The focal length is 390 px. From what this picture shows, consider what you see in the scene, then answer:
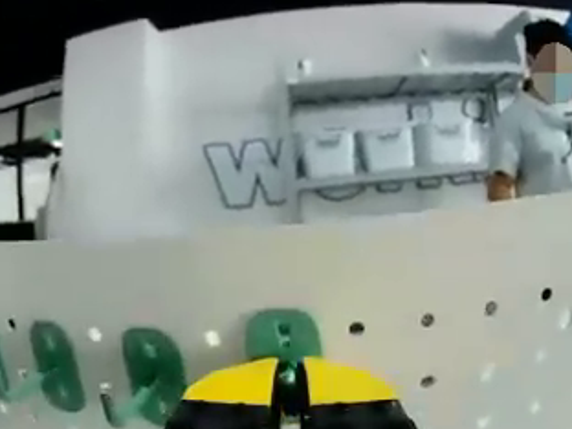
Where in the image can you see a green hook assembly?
(283, 340)

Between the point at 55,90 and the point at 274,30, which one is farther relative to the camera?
the point at 55,90

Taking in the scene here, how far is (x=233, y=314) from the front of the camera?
0.14m

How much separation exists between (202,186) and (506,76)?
2206 mm

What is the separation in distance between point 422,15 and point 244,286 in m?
2.98

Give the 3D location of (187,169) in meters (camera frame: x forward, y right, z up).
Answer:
(2.693, -0.698, 0.313)

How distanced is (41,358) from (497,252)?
0.20m

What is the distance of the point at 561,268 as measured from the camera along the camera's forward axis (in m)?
0.13

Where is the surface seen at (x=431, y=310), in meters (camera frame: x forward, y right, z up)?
(0.133, 0.053, -0.036)

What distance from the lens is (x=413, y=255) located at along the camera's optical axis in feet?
0.44

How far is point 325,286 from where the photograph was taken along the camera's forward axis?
0.445ft

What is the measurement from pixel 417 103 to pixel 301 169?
1095 millimetres

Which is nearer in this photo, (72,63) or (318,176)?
(318,176)

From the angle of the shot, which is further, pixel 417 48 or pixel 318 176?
pixel 417 48

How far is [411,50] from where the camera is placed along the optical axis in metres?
2.52

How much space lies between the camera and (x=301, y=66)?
6.632 feet

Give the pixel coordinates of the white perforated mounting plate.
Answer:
(466, 330)

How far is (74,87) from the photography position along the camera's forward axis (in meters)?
2.48

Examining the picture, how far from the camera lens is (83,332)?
144 mm
